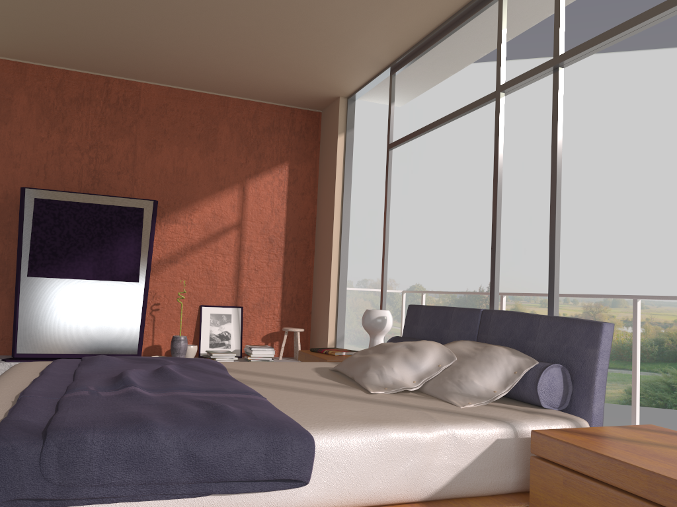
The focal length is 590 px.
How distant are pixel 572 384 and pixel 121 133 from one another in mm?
5188

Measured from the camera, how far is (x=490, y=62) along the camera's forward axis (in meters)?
22.8

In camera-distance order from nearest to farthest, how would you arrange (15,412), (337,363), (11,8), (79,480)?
(79,480), (15,412), (337,363), (11,8)

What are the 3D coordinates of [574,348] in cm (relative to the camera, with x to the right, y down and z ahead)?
(100, 41, 249)

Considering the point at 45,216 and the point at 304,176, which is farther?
the point at 304,176

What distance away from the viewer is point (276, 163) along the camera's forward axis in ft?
21.9

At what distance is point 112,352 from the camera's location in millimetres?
5501

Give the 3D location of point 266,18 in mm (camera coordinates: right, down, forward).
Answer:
(-569, -1866, 4655)

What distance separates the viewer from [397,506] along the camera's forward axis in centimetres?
194

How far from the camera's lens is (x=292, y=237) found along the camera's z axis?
264 inches

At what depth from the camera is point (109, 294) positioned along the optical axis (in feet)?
18.2

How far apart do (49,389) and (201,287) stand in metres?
4.11

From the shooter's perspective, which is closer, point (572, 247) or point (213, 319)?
point (213, 319)

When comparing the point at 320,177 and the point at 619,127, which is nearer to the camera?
the point at 320,177

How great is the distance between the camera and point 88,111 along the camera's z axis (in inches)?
236

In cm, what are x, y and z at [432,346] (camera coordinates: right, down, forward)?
(45, 45, 281)

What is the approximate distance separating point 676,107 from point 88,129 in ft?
68.8

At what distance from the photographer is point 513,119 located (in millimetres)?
22389

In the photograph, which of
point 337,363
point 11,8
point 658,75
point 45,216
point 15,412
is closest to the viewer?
point 15,412

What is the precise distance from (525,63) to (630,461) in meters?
23.1

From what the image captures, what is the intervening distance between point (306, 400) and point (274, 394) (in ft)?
0.58

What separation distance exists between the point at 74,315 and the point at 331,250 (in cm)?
259

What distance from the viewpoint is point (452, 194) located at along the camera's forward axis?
22863 mm
